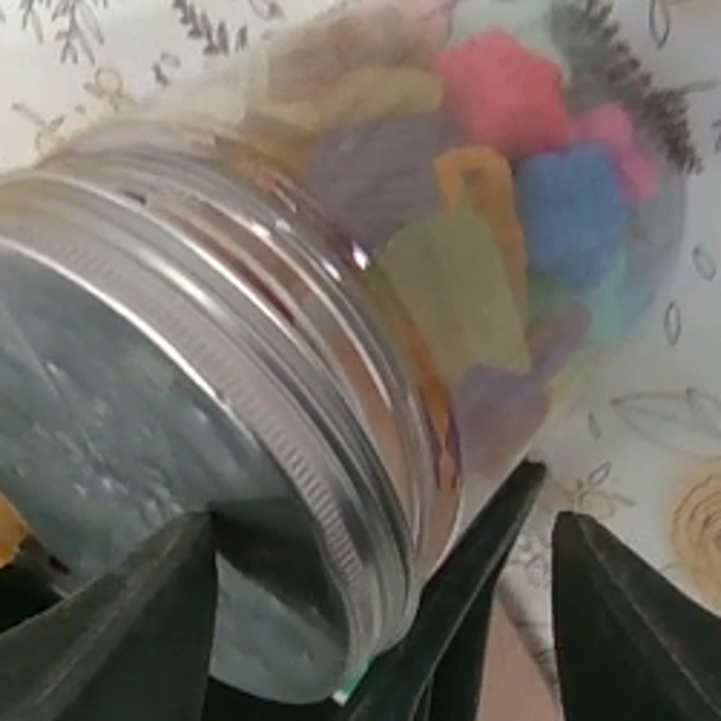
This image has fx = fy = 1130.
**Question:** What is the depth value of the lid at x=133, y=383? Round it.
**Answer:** I'd estimate 0.13 m.

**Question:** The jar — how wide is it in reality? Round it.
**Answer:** Maybe 0.07 m.

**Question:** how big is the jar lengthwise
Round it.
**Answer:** Looks like 0.13 m.

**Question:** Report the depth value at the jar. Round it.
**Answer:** Maybe 0.13 m.

